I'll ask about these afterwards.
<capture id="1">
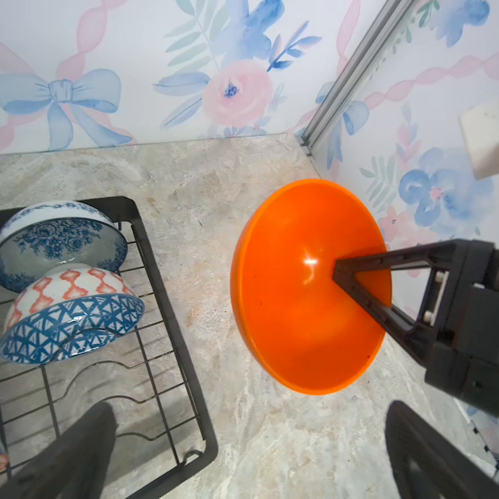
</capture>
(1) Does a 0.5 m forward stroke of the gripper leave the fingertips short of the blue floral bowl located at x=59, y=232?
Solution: No
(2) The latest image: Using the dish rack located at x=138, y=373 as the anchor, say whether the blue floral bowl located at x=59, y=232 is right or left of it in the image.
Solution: Left
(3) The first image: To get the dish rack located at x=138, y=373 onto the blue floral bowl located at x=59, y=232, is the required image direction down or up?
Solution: Up
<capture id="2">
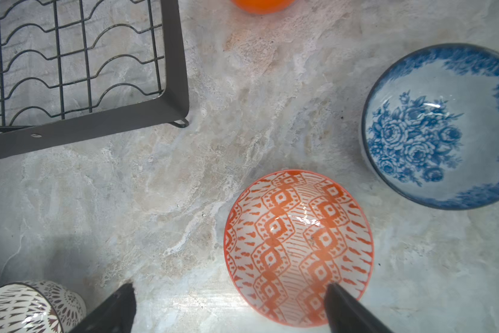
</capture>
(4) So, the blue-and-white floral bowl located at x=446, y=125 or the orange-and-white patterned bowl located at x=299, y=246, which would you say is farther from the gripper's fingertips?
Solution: The blue-and-white floral bowl
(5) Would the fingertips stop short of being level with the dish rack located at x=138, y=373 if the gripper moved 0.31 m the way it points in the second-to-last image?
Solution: No
